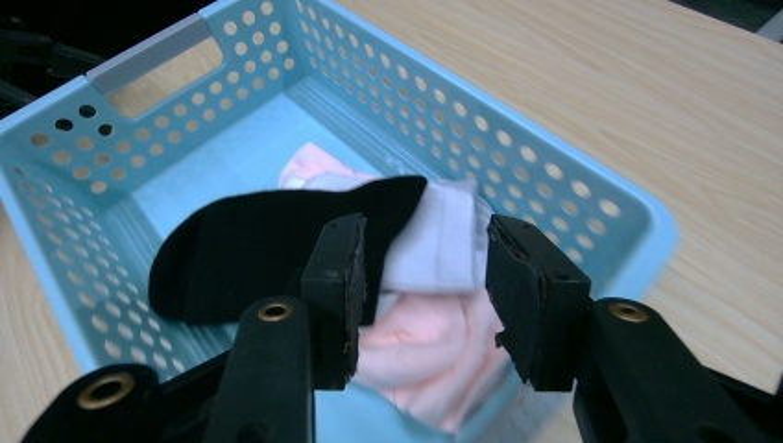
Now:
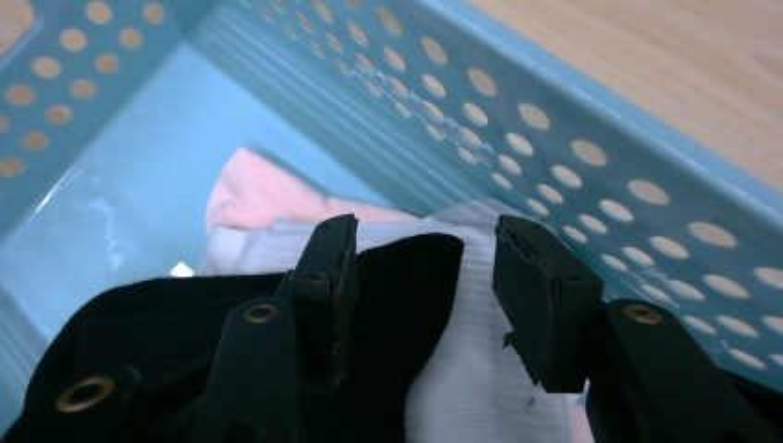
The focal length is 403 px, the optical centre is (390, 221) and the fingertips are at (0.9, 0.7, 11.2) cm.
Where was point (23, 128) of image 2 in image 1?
[190, 116]
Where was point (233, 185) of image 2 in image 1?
[300, 161]
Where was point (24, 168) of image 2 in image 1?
[180, 140]
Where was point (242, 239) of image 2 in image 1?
[303, 182]
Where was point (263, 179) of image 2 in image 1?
[319, 159]
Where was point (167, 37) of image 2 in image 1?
[275, 88]
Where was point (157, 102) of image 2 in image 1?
[261, 120]
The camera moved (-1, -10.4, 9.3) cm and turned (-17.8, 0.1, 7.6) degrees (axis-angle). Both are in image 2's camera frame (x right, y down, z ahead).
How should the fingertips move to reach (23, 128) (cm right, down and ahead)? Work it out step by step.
Match in image 1: (190, 116)
Lens distortion: small
With the camera's turn undone = (190, 116) rotated by (17.8, -0.1, -7.6) degrees = (140, -1)
Disparity in y = -1 - 128 = -129 px
Pixels from centre = -1 - 221 = -222 px
Depth = (focal length * move down - pixels from centre * move ahead) / disparity = (403 * (-10.4) - (-222) * 9.3) / (-129) = (-4191.2 - (-2064.6)) / (-129) = -2126.6 / (-129) = 16.5 cm
Right of the camera ≈ -15.2 cm
Down from the camera ≈ -3.8 cm
Offset = (right, down, depth) - fingertips = (-15.2, -3.8, 16.5) - (0.9, 0.7, 11.2) = (-16.1, -4.5, 5.3) cm
If I closed now, would that point be between the fingertips? no
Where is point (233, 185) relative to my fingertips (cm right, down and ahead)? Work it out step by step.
Match in image 1: (300, 161)
Lens distortion: small
With the camera's turn undone = (300, 161) rotated by (17.8, -0.1, -7.6) degrees = (274, 37)
Disparity in y = 37 - 185 = -148 px
Pixels from centre = 37 - 221 = -184 px
Depth = (focal length * move down - pixels from centre * move ahead) / disparity = (403 * (-10.4) - (-184) * 9.3) / (-148) = (-4191.2 - (-1711.2)) / (-148) = -2480 / (-148) = 16.8 cm
Right of the camera = (x - centre x) * depth / focal length = (233 - 390) * 16.8 / 403 = -6.5 cm
Down from the camera = (y - centre y) * depth / focal length = (185 - 221) * 16.8 / 403 = -1.5 cm
Offset = (right, down, depth) - fingertips = (-6.5, -1.5, 16.8) - (0.9, 0.7, 11.2) = (-7.4, -2.2, 5.6) cm
If I closed now, would that point be between the fingertips? no
